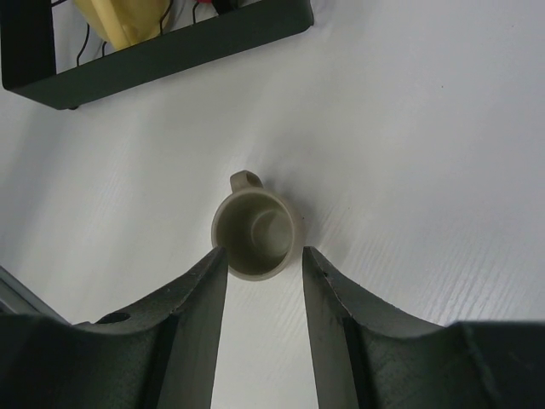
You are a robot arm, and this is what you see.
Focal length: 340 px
From the fingertips, the distance to the yellow mug comes to 255 mm.
